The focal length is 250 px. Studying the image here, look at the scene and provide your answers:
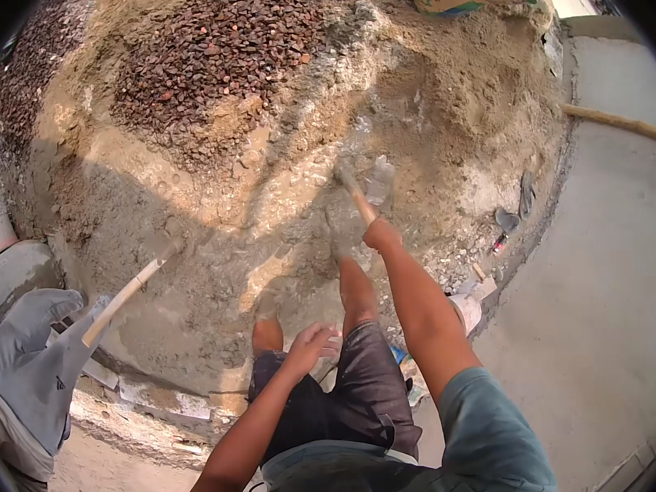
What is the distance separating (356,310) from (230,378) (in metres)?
0.964

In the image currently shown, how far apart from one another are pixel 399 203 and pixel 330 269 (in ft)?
1.264

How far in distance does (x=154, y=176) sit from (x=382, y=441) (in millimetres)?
1099

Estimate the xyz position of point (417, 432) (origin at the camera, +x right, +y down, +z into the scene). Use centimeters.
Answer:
(19.4, 39.4, 40.4)

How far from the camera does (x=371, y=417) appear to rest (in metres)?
0.426

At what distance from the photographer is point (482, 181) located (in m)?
0.895

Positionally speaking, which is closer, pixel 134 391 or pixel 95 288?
pixel 95 288

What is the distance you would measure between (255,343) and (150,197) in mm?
699

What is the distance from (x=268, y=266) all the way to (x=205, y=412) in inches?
43.87

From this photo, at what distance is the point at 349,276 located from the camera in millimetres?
784

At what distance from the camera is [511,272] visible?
3.681ft

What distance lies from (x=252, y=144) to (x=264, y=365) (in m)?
0.709

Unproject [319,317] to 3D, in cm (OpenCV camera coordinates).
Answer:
(-3.7, 32.1, 110.9)

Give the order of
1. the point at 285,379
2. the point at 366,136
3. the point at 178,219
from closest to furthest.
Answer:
the point at 285,379 → the point at 178,219 → the point at 366,136

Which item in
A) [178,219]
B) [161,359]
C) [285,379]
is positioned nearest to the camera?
[285,379]

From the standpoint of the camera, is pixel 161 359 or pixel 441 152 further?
pixel 161 359

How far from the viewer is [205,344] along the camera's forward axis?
1064 mm

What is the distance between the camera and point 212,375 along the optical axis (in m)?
1.140

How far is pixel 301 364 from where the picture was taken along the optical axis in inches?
15.53

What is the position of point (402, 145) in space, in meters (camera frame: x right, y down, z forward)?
(0.296, -0.406, 0.929)

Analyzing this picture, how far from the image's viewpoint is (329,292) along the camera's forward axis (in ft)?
3.549

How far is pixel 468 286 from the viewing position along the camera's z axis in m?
1.148

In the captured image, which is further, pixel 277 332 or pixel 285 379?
pixel 277 332
